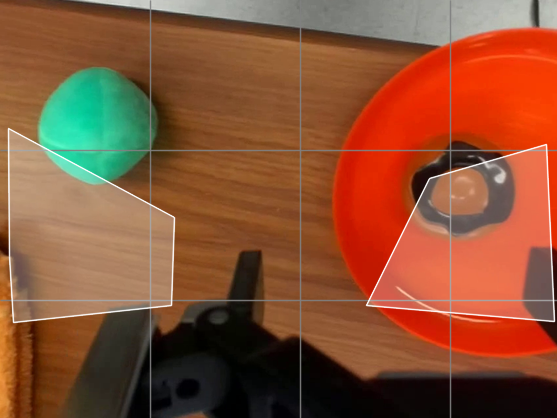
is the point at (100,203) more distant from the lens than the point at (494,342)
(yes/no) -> Yes.
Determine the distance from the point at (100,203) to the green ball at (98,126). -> 0.088 m.
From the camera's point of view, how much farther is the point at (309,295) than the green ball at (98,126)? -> 0.055 m.
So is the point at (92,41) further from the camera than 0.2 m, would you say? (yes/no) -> Yes.
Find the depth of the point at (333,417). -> 0.077 m.
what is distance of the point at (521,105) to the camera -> 0.253 m.
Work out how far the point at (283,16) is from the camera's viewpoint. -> 1.036 m.
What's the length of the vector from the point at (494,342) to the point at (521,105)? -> 0.138 m.
